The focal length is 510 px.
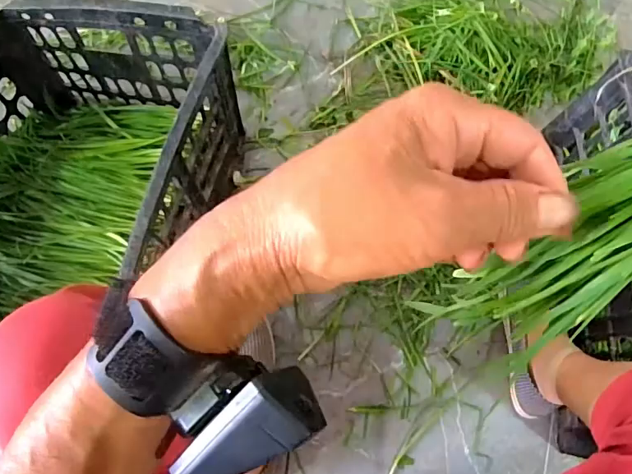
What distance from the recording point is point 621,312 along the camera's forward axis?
49.3cm

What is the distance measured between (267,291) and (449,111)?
88mm

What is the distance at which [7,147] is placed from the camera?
1.920 feet

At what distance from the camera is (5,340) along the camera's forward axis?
246 millimetres

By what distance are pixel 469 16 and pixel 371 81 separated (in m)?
0.202

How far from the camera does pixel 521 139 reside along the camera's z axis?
0.171 m

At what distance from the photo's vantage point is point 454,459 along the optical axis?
60.5cm

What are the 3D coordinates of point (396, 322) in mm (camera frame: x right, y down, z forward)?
(104, 111, 646)

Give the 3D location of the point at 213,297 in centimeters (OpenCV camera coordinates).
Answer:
(-3.5, 1.9, 16.8)

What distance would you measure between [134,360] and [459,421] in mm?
558

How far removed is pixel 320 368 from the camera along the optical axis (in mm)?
633

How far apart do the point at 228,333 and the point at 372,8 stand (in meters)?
0.736

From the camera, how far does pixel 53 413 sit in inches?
6.94

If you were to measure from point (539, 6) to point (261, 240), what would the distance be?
0.885 metres

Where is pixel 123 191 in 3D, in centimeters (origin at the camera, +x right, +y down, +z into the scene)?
(-24.1, -6.3, 59.9)

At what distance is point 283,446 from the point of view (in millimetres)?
177

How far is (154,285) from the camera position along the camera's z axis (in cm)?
17.5
